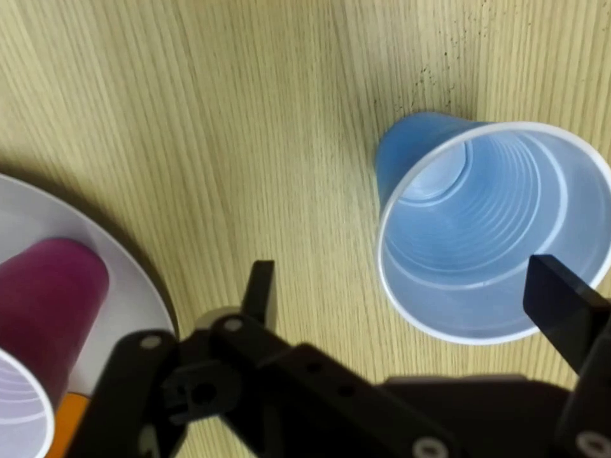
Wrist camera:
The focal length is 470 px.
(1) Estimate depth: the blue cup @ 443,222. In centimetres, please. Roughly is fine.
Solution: The depth is 26 cm.
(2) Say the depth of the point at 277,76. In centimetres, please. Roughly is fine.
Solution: 26 cm.
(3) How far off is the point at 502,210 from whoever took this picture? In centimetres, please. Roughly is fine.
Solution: 24 cm.
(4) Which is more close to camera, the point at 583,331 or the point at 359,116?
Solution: the point at 583,331
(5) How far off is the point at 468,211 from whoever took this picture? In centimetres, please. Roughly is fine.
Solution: About 26 cm.
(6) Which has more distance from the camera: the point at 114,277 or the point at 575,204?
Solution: The point at 114,277 is further away.
